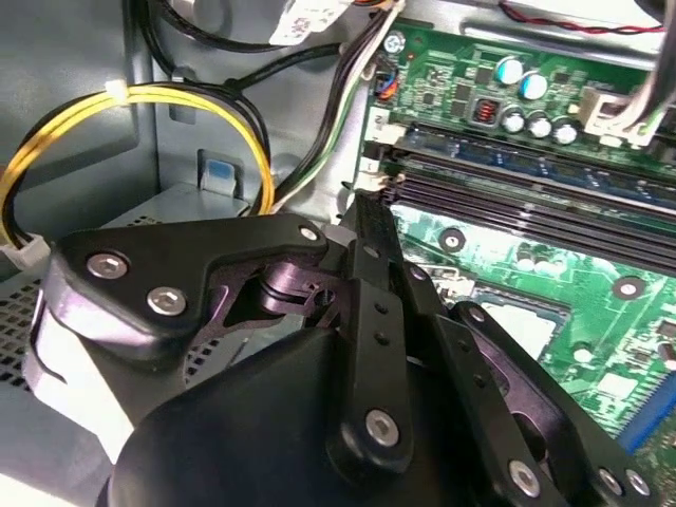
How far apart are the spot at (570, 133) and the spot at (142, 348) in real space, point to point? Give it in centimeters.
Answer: 14.7 cm
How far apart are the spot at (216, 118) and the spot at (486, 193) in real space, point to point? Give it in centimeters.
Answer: 13.0 cm
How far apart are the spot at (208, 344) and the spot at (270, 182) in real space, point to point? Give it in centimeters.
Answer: 6.7 cm
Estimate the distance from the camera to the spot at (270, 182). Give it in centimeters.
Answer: 16.4 cm
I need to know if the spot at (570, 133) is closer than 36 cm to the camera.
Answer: yep
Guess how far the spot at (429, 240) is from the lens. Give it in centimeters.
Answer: 19.1 cm
